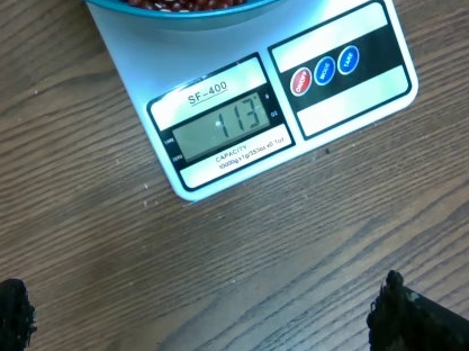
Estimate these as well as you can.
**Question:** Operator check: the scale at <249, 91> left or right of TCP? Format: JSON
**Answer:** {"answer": "right"}

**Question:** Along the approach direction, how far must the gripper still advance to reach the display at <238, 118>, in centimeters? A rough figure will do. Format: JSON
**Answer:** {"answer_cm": 13}

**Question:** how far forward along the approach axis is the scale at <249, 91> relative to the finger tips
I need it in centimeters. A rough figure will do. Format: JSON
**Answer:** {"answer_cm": 13}

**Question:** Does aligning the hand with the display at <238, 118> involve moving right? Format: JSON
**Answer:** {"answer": true}

